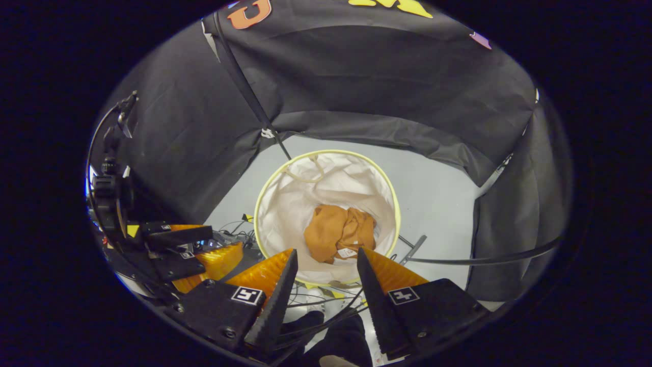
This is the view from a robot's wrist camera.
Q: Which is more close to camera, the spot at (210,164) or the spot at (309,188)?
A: the spot at (309,188)
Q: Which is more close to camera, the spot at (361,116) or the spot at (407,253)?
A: the spot at (407,253)
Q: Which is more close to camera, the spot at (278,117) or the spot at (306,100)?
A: the spot at (306,100)
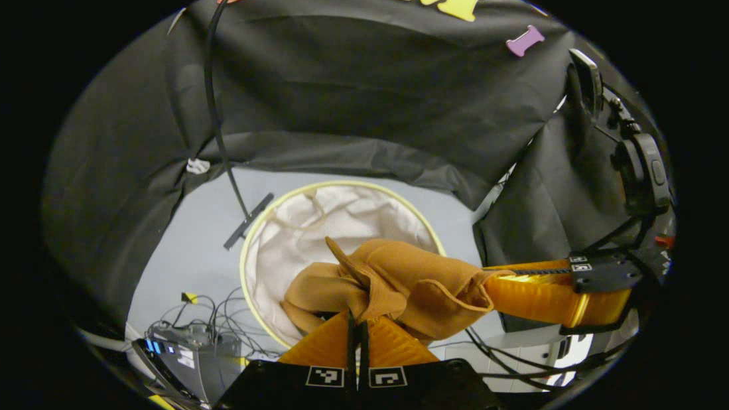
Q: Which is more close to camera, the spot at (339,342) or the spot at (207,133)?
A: the spot at (339,342)
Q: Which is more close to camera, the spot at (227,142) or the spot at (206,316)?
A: the spot at (206,316)
